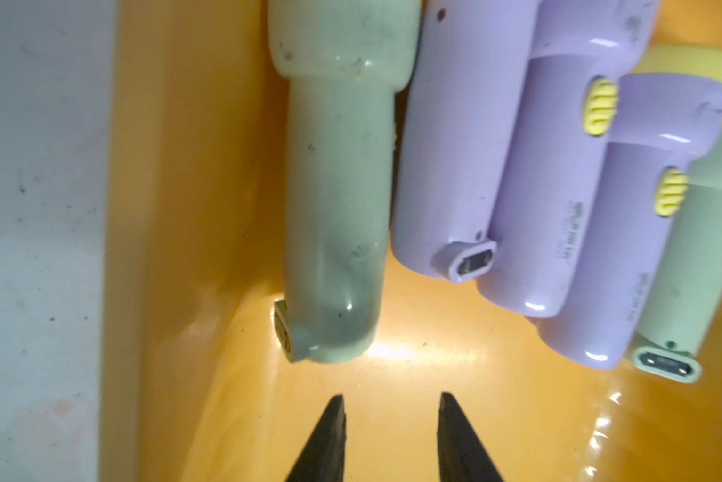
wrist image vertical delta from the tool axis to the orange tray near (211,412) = Down by 0.026 meters.
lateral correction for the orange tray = Left.
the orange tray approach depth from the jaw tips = 0.013 meters.
